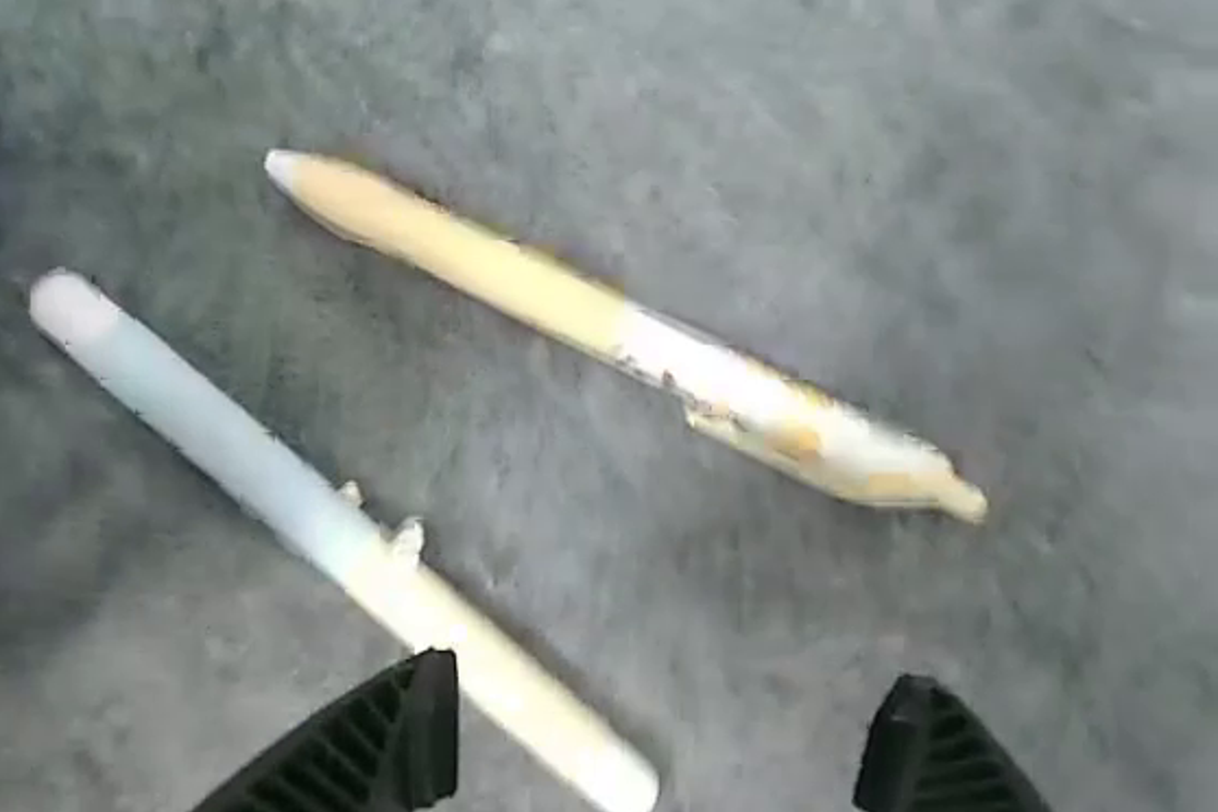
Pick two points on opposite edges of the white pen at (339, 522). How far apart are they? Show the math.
Actual size: about 15.1 cm
Edges: (48, 273), (657, 794)
Size in pixels = sqrt((657 - 48)^2 + (794 - 273)^2) = 801 px
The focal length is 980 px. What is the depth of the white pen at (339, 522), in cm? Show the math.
Depth = focal length * actual size / size in pixels = 980 * 15.1 / 801 = 18.5 cm
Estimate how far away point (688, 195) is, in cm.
19.2
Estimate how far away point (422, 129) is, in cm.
18.9
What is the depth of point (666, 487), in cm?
19.2
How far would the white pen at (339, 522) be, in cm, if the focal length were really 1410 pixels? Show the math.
Depth = focal length * actual size / size in pixels = 1410 * 15.1 / 801 = 26.6 cm
